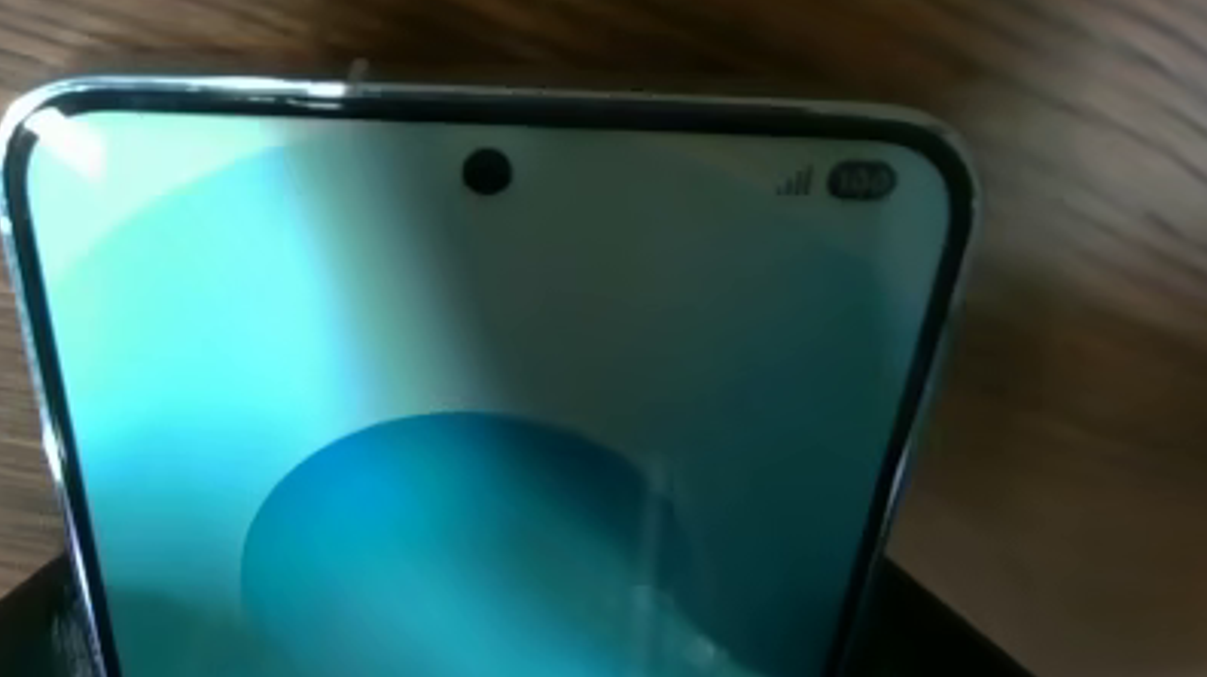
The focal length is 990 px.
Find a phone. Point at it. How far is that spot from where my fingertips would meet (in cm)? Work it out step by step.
Where the fingertips would meet: at (470, 609), depth ≈ 9.5 cm
Phone: at (483, 346), depth ≈ 6.9 cm
Forward = object depth - fingertip depth = 6.9 - 9.5 = -2.6 cm
Right of the fingertips ≈ 0.1 cm
Down from the fingertips ≈ -2.8 cm
Straight-line distance = sqrt(forward^2 + right^2 + down^2) = sqrt((-2.6)^2 + 0.1^2 + (-2.8)^2) = 3.8 cm
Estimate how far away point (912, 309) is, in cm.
6.9
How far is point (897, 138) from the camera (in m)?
0.066
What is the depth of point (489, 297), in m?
0.067
